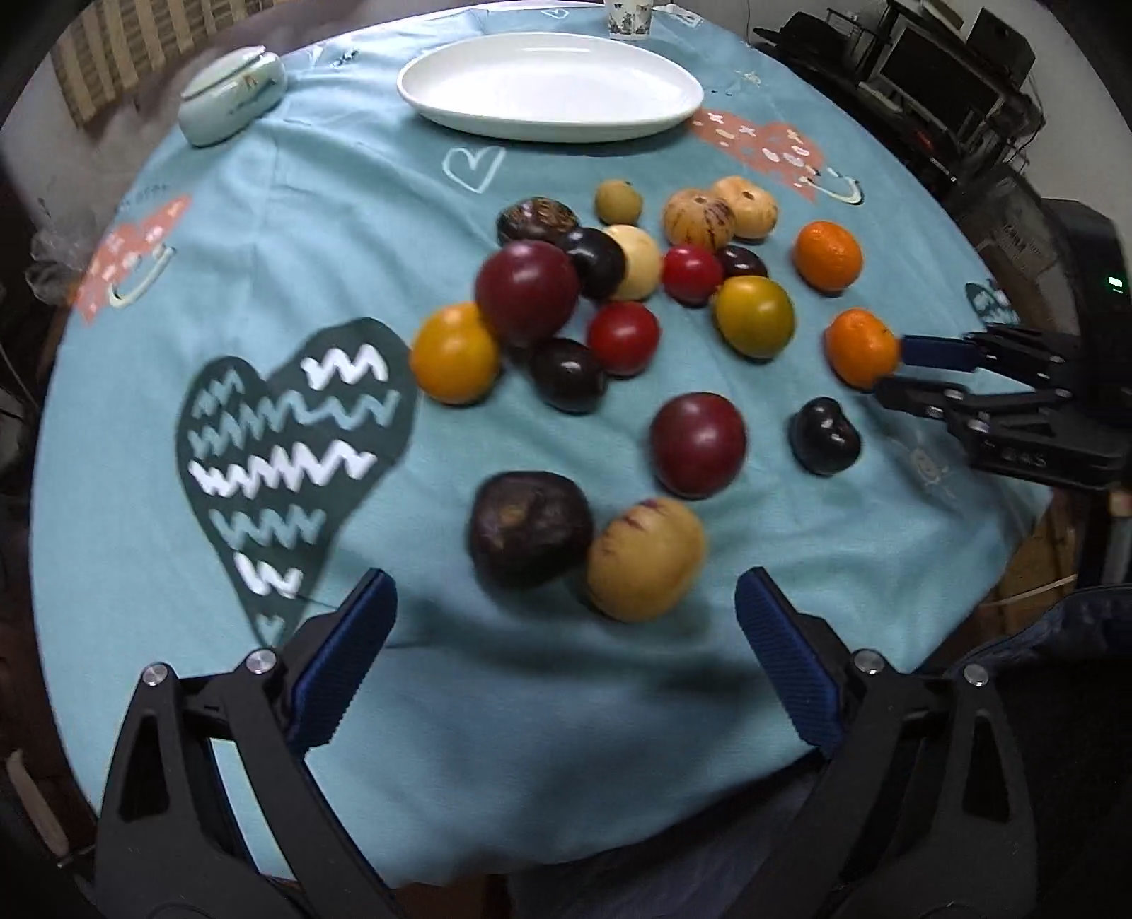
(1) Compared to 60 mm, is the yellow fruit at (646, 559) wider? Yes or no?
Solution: no
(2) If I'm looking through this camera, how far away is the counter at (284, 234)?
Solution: 20.8 cm
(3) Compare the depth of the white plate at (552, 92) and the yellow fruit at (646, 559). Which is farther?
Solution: the white plate
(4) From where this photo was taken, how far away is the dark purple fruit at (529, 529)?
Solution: 14.2 cm
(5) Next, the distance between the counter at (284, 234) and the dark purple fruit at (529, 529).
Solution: 24.2 cm
